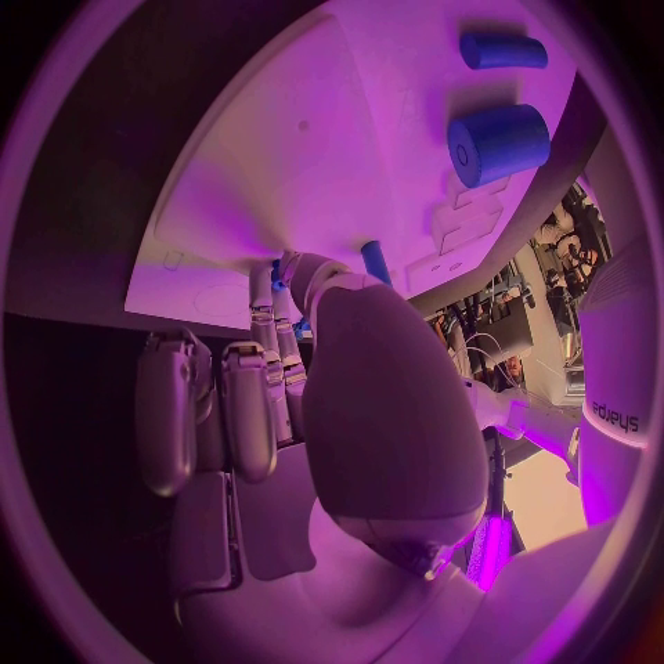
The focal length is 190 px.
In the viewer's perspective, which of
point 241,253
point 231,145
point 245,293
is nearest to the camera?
point 231,145

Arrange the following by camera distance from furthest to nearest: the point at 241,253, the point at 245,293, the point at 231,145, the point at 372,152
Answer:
1. the point at 245,293
2. the point at 241,253
3. the point at 372,152
4. the point at 231,145

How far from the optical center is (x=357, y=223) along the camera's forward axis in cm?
12.9

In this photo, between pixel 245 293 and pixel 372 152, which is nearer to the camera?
pixel 372 152

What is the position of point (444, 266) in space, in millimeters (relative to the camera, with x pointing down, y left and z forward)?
(-75, -169, 230)

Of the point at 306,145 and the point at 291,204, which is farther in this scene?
the point at 291,204

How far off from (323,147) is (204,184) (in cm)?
5.9

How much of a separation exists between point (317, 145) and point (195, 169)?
0.06 meters

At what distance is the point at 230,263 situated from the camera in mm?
125

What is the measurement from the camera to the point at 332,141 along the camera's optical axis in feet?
0.24

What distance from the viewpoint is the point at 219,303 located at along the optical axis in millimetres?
173

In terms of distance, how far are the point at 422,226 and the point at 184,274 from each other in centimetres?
20.4

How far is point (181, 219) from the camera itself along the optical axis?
76 millimetres

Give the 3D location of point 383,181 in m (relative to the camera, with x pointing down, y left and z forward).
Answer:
(-0.075, -0.036, 0.100)

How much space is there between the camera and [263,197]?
0.09 m

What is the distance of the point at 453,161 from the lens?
0.08 metres

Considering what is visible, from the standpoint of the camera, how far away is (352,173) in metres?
0.09

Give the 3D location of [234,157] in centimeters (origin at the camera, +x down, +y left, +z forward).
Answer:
(-6.2, 4.1, 6.3)

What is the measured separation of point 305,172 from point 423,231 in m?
0.13

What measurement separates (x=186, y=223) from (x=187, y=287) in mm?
65

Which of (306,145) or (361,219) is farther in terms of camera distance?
(361,219)

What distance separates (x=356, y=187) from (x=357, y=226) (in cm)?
3.4

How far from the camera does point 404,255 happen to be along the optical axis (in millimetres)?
191
